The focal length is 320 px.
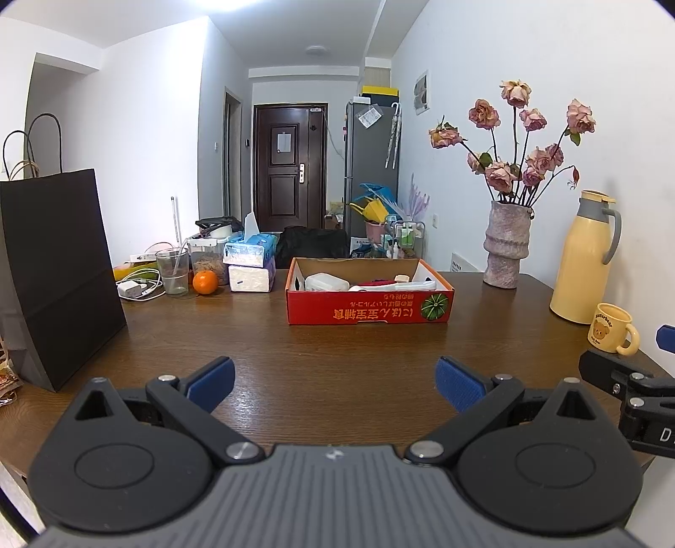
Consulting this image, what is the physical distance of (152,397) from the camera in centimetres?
7.8

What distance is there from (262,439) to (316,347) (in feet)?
0.715

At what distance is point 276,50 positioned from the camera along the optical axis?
10.697 ft

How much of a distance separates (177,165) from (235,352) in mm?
2750

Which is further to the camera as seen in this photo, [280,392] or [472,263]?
[472,263]

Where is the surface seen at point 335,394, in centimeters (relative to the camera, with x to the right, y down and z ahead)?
(-0.1, 15.4, 40.8)

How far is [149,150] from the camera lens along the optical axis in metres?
2.486

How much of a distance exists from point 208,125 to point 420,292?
308.5cm

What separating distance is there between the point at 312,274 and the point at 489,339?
0.448 m

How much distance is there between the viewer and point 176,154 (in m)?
2.533

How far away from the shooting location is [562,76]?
26.39 inches

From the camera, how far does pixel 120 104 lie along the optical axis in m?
2.281

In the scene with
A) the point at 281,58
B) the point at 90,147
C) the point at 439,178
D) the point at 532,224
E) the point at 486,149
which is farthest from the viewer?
the point at 281,58

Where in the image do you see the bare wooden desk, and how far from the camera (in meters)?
[253,337], 0.540 meters

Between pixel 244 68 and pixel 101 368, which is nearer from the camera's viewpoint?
pixel 101 368

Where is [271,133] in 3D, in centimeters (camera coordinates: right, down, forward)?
(-101.6, -230.6, 449.2)

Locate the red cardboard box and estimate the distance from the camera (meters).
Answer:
(369, 306), 0.586 meters

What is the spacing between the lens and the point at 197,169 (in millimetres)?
2627

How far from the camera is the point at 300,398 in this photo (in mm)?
397
